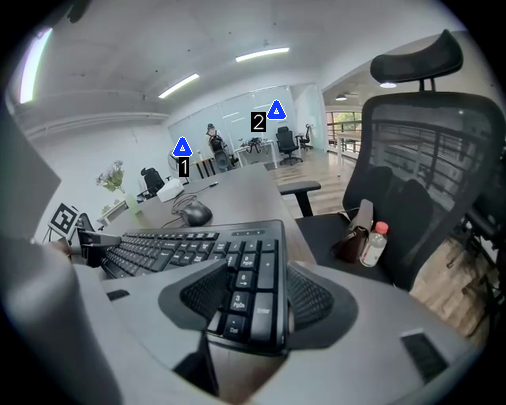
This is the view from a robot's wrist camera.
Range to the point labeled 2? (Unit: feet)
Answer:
9.3
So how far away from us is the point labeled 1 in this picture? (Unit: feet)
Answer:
11.2
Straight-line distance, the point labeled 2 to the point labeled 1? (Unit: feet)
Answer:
10.4
